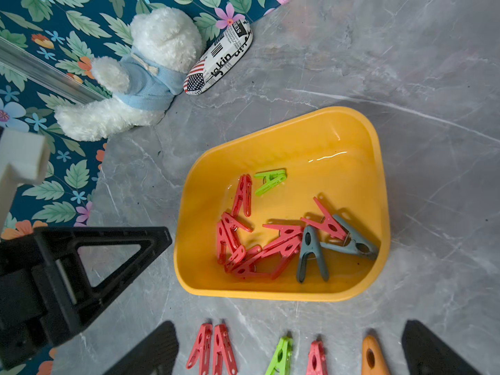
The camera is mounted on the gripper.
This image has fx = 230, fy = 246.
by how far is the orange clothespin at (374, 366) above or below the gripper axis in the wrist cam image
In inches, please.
down: 4.7

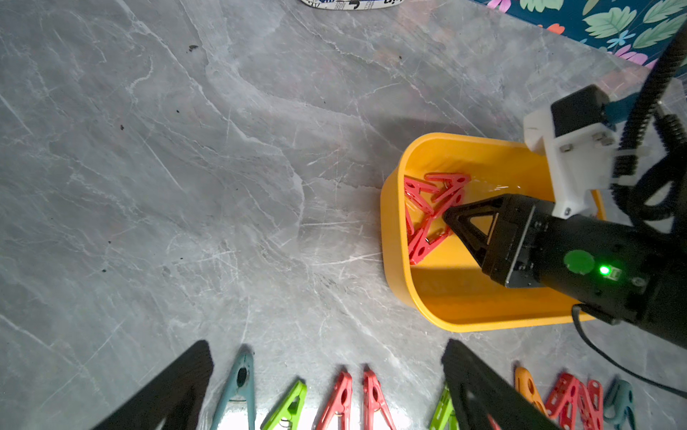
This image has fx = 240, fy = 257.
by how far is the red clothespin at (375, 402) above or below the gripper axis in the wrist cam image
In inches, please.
down: 6.0

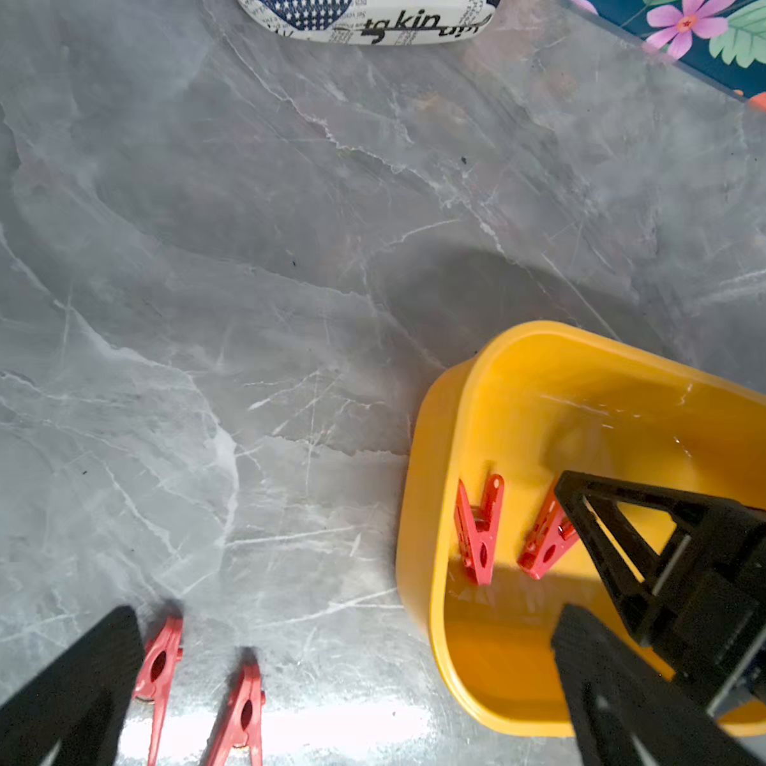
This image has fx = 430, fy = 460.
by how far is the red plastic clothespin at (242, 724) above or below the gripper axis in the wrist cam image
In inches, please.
down: 5.3

